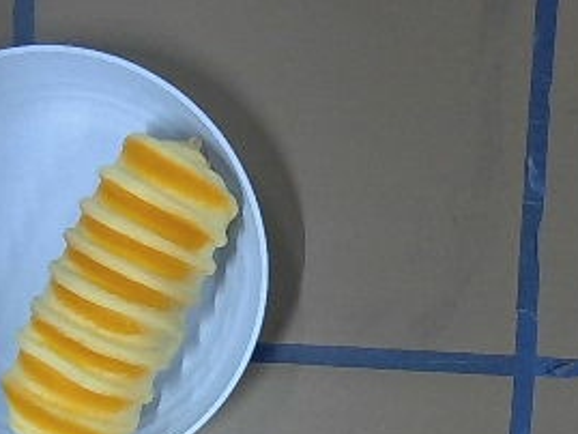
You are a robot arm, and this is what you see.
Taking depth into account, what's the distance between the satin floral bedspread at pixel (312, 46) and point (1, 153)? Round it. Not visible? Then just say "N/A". N/A
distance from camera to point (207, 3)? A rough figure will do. Around 479 mm
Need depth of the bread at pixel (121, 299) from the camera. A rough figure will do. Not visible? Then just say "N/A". Around 442 mm
